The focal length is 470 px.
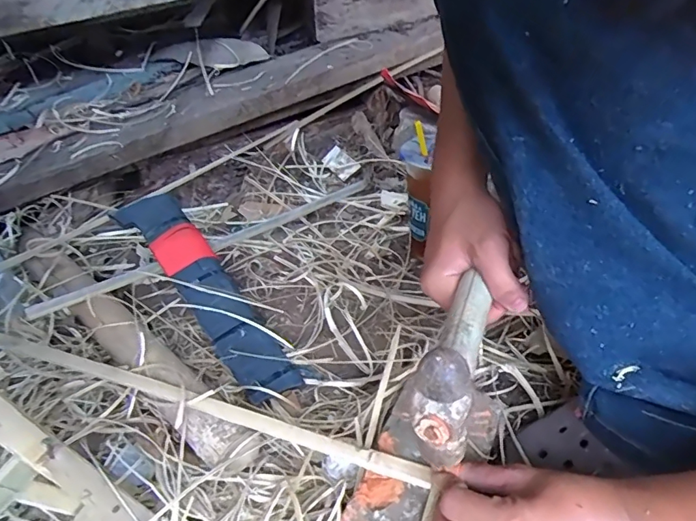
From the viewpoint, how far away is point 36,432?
0.283m

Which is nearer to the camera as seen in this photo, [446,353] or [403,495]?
[446,353]

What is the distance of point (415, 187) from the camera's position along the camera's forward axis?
1.898 ft

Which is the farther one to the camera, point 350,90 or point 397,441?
point 350,90

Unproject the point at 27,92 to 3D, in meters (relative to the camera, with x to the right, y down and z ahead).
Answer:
(-0.518, -0.273, 0.758)

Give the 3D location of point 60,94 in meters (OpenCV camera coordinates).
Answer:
(-0.466, -0.270, 0.762)

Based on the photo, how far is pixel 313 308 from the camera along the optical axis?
565mm

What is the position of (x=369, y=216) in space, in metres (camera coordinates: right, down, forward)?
(0.032, -0.066, 0.704)

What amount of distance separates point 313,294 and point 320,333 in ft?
0.232

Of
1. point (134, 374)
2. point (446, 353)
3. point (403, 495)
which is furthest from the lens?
point (134, 374)

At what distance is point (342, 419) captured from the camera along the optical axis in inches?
17.60

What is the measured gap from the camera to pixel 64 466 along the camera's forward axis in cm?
29.7

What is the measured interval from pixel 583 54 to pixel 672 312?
0.573 feet

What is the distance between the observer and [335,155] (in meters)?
0.807

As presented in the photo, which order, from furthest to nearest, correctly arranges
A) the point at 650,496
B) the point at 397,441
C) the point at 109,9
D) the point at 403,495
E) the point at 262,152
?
the point at 262,152 → the point at 109,9 → the point at 397,441 → the point at 403,495 → the point at 650,496

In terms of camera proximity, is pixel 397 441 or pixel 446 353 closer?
pixel 446 353

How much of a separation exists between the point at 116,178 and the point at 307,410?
0.502m

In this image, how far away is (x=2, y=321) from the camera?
1.669ft

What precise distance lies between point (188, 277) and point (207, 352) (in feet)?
0.287

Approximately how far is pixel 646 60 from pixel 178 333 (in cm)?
48.5

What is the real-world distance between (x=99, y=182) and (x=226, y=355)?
39.5cm

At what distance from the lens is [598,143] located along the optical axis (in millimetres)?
239

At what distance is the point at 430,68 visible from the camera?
3.019 ft
